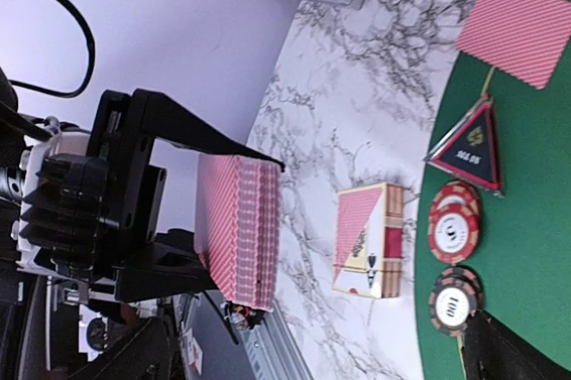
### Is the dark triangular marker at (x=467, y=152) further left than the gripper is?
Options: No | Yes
No

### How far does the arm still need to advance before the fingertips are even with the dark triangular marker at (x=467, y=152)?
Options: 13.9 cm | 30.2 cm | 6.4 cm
13.9 cm

